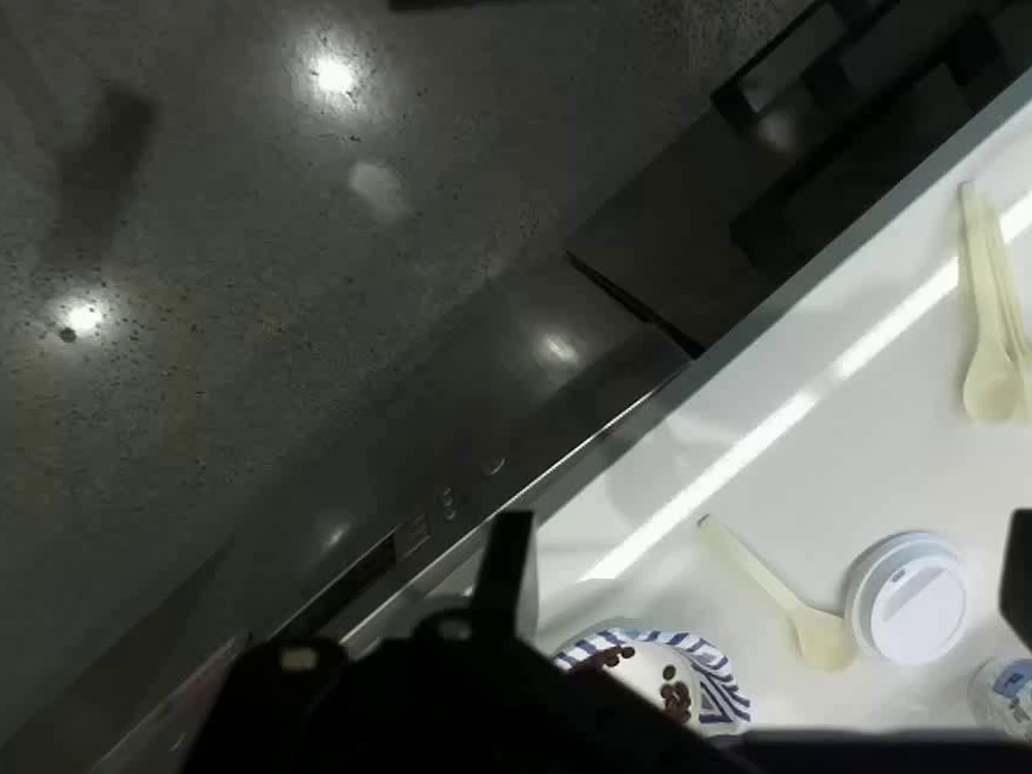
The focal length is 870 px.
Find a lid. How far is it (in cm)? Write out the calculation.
Pixel: (908, 590)
Endpoints: (898, 661), (916, 532)
Size in the image = sqrt((916 - 898)^2 + (661 - 532)^2) = 130 px
Physical size: about 8.4 cm
Depth = focal length * physical size / size in the image = 870 * 8.4 / 130 = 56.2 cm
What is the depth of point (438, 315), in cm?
130.3
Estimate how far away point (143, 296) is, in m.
1.21
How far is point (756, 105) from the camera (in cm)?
104.7
